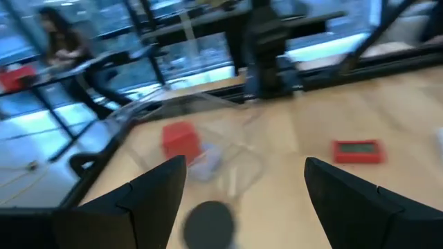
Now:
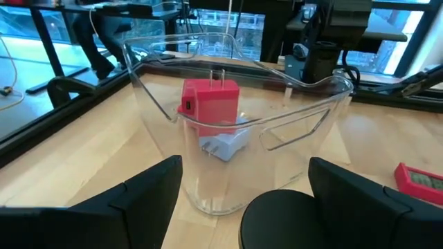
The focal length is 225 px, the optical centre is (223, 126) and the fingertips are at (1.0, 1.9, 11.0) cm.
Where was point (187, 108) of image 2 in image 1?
[166, 152]
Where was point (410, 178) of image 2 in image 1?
[340, 151]
